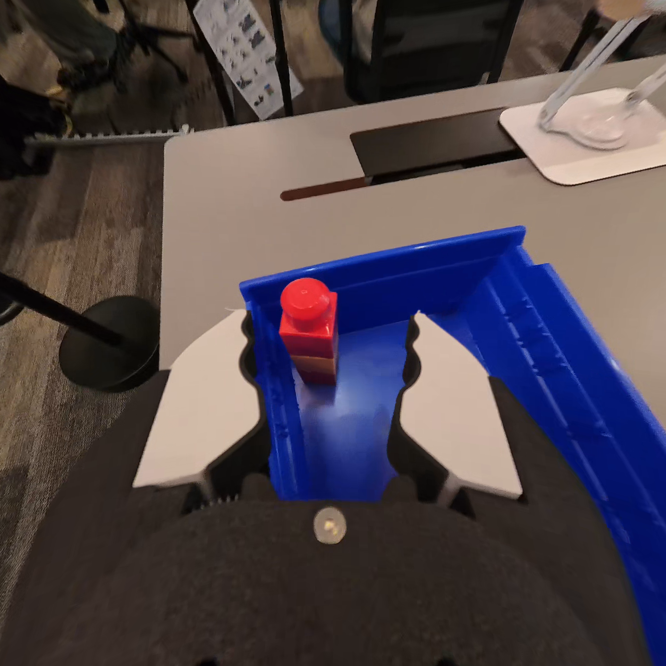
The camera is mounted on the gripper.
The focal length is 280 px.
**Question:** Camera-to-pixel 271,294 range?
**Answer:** about 20.1cm

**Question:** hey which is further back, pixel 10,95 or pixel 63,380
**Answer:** pixel 10,95

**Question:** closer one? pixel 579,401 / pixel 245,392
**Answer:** pixel 245,392

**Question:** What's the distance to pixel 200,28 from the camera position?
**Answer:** about 116.2cm

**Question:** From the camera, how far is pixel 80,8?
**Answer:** about 150.4cm

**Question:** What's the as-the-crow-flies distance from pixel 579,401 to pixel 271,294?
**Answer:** about 22.1cm

